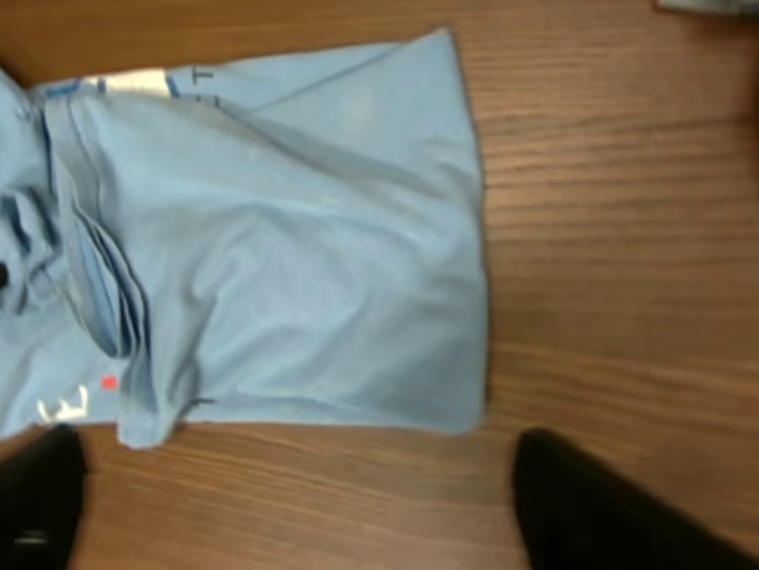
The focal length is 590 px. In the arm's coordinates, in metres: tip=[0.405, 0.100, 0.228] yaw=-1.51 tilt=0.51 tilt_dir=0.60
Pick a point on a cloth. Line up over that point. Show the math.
Cloth: pixel (224, 216)
Going straight down, the gripper lands at: (419, 307)
Offset right in the image ≈ -0.114 m
Offset up in the image ≈ 0.051 m
Image right, in the arm's axes = (cos(yaw), sin(yaw)) = (cos(-1.51), sin(-1.51)) = (0.061, -0.998)
Image up, in the arm's axes = (-sin(yaw), cos(yaw)) = (0.998, 0.061)
Move = offset right × image right + offset up × image up = -0.114 × (0.061, -0.998) + 0.051 × (0.998, 0.061) = (0.044, 0.117) m
Goal = tip + move = (0.405, 0.100) + (0.044, 0.117) = (0.449, 0.217) m
Distance to move = √(0.044² + 0.117²) = 0.125 m
Lined up before moving (within 0.02 m)? 0.125 ≥ 0.02, so no
